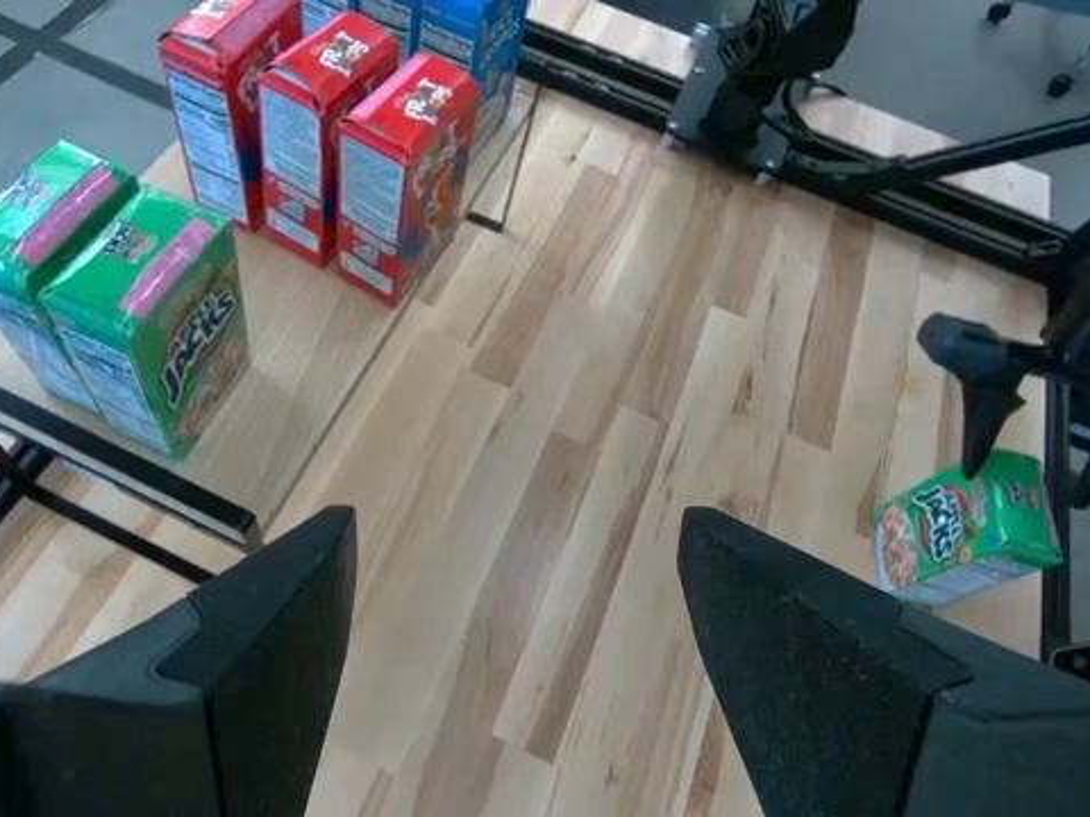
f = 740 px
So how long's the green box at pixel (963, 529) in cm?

Around 12.4 centimeters long.

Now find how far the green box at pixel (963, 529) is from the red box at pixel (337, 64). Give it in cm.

I'd say 48.8 centimeters.

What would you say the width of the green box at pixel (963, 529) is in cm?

It measures about 8.2 centimeters.

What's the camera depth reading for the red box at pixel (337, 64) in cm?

36.3 centimeters.

